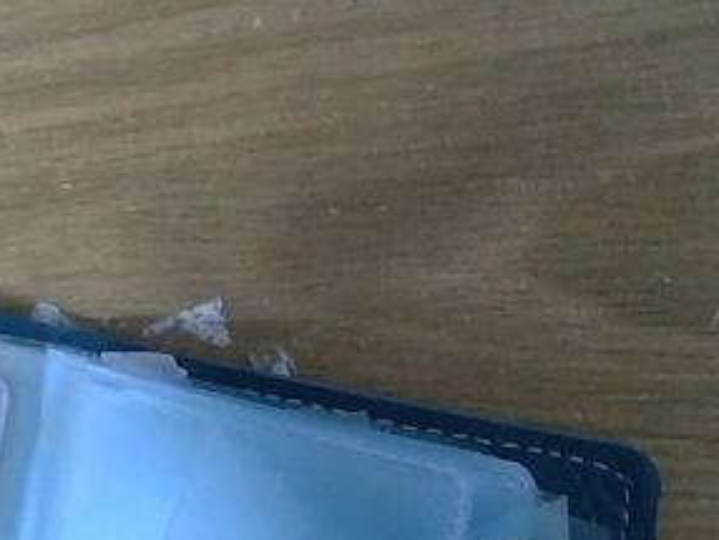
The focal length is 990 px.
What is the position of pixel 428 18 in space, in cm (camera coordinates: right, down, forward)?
(0.9, -3.3, 13.2)

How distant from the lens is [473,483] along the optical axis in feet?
0.383

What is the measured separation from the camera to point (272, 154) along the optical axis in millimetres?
136

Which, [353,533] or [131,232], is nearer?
[353,533]

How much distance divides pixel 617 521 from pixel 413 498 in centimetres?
2.4

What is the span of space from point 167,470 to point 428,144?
54mm

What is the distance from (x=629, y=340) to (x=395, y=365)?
0.094 feet

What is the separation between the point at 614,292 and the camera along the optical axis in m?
0.126

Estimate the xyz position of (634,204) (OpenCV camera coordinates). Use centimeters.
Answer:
(3.3, -0.8, 12.6)

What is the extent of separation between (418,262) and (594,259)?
0.021m

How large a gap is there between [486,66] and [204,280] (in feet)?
0.155

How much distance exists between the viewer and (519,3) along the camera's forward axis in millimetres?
129

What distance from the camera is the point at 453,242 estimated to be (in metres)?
0.130

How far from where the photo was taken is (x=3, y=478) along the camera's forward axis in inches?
5.20

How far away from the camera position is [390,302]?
0.132m

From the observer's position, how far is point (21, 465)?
0.131 m

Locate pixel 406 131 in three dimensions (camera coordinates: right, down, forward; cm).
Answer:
(0.6, -1.8, 13.2)

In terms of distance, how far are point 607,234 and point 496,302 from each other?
0.016 metres

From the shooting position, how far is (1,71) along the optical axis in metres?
0.147

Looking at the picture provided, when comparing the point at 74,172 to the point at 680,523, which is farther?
the point at 74,172
